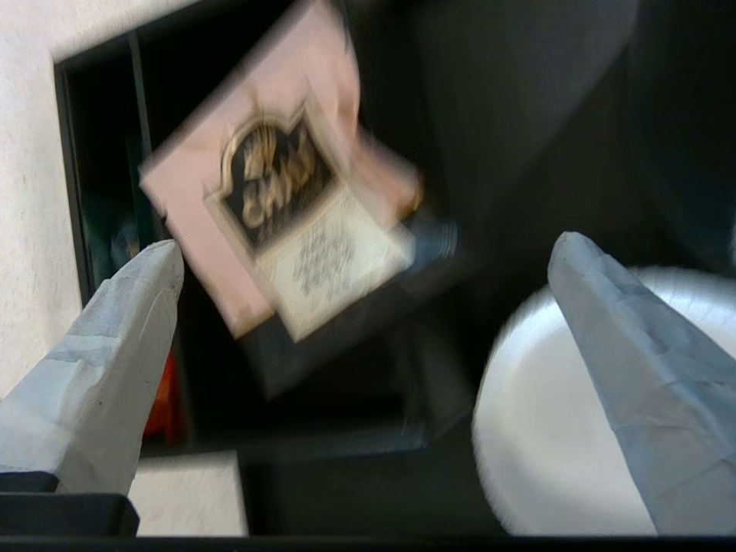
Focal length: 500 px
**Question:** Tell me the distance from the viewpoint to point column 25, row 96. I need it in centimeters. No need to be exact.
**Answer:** 40 centimeters.

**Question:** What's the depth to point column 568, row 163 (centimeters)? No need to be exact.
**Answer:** 20 centimeters.

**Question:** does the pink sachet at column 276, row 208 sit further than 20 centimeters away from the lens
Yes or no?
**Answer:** No.

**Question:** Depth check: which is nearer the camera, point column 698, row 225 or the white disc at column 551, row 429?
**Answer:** Point column 698, row 225.

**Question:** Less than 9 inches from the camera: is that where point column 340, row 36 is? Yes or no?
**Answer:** Yes.

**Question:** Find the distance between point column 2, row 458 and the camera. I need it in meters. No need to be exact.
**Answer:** 0.07 meters.

